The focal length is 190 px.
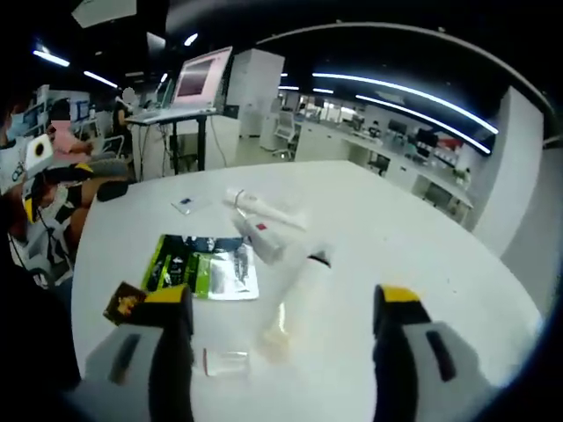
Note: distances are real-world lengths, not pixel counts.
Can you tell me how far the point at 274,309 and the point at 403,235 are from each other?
391 millimetres

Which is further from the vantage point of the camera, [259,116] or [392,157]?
[259,116]

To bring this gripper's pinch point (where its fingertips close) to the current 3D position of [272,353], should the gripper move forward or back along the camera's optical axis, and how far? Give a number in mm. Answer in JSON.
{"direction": "forward", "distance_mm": 24}

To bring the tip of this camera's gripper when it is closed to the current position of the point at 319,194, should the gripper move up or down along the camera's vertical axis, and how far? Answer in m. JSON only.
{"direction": "up", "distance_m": 0.094}

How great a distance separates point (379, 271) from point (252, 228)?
23.8 cm

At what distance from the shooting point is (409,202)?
0.631 meters

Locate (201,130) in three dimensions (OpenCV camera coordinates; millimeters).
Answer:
(-343, -342, 709)

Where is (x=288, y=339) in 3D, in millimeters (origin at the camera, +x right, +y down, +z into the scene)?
(9, 142, 163)

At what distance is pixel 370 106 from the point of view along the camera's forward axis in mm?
3986

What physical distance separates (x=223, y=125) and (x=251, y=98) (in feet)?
9.368

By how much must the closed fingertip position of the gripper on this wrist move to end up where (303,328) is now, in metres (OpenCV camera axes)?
(0.016, 0.087, 0.057)

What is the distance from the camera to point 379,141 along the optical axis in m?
4.203

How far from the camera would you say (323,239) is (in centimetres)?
34.2

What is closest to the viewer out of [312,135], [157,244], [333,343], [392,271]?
[333,343]

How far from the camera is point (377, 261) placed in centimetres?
30.6

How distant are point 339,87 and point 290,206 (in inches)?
194.67

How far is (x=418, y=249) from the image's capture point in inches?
14.13

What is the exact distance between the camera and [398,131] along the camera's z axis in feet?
12.812

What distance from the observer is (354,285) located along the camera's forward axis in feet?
0.828

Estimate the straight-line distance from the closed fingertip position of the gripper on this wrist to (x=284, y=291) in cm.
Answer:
11.6

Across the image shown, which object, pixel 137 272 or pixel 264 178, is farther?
pixel 264 178

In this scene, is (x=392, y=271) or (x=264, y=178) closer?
(x=392, y=271)

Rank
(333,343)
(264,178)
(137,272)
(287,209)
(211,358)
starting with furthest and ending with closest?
(264,178), (287,209), (137,272), (333,343), (211,358)

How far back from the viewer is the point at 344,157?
2.638 metres

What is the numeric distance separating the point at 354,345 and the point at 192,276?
225mm

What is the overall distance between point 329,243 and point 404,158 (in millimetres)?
2740

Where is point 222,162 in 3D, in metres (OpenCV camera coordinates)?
(-0.668, -0.533, 2.014)
